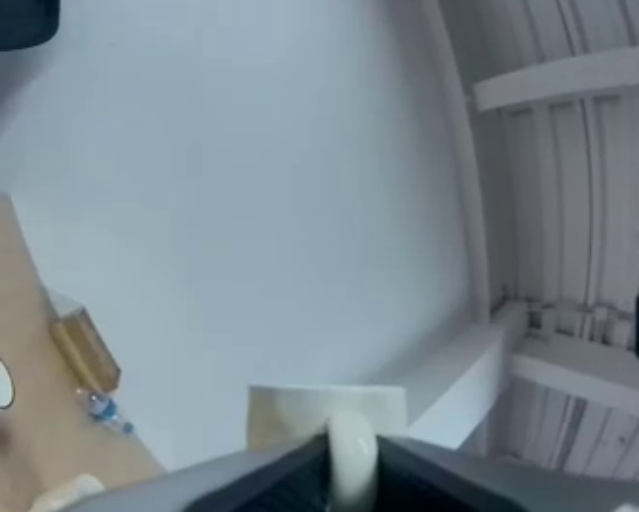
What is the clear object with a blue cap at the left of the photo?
A plastic bottle
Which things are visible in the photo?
A wooden table, a bottle, a brown box-like object, a plain pale wall, and a ceiling with white beams are visible.
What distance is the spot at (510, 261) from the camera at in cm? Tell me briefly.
Roughly 163.1 cm from the viewpoint.
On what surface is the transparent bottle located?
The transparent bottle is on the light wooden table.
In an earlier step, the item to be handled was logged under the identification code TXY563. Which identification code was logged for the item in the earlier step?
TXY563
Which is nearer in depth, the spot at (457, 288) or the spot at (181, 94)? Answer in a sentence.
The spot at (181, 94) is nearer.
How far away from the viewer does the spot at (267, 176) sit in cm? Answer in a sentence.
I'd say 94.7 cm.
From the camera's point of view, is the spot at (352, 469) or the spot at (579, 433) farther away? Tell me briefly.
The spot at (579, 433), by depth.
